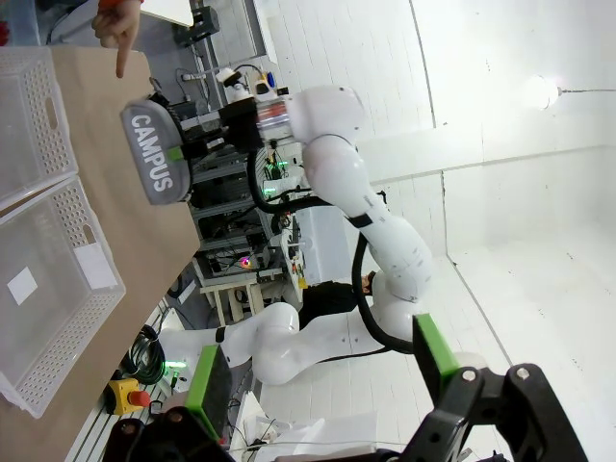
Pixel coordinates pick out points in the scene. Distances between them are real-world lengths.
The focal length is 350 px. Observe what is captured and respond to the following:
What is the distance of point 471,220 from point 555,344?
5.630 ft

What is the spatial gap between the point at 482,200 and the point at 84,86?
11.590 ft

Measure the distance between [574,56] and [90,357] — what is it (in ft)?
14.042

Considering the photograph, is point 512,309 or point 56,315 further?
point 512,309

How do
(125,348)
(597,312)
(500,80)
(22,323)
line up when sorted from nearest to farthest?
(22,323), (125,348), (597,312), (500,80)

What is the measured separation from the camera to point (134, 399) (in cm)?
64.2

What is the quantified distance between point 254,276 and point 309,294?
16.92 inches

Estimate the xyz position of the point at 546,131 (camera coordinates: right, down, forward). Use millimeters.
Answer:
(2504, -1095, 2830)

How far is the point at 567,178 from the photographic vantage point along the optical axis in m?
2.950

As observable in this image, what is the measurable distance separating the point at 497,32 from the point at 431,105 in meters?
1.062

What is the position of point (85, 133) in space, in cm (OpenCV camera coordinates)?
(-41.9, -20.4, 56.7)

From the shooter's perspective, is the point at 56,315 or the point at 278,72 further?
the point at 278,72

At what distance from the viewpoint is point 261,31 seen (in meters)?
2.423

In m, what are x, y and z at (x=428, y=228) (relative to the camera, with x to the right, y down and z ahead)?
(1.329, -0.104, 3.473)

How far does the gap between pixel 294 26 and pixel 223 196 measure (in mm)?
1805

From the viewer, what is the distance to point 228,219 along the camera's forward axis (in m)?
2.673

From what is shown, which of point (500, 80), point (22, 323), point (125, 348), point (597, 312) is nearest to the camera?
point (22, 323)

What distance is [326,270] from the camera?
266.2 cm

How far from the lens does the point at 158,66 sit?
7.578 feet

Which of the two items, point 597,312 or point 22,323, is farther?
point 597,312

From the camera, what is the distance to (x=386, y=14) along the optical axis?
8.922 feet

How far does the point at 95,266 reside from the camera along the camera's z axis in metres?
0.510

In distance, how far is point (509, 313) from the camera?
2.387 meters
